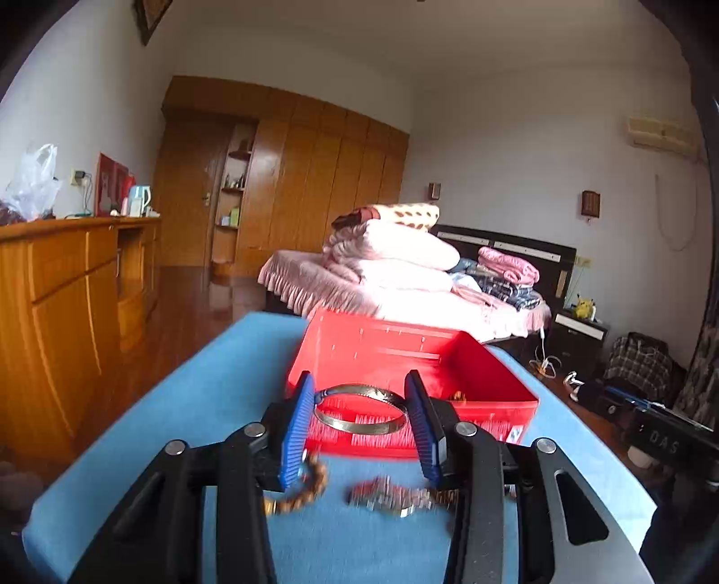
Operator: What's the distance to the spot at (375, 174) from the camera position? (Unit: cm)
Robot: 374.8
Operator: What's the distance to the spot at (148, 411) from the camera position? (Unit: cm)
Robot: 20.1
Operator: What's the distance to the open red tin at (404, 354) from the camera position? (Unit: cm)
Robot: 43.9
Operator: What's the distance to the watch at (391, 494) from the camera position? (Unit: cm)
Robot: 16.5
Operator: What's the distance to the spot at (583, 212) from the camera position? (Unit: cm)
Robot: 182.2
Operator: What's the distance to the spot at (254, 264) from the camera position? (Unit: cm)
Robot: 328.1
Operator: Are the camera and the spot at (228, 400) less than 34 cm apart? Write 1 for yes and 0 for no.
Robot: 1
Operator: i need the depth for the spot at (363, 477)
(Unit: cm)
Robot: 20.1
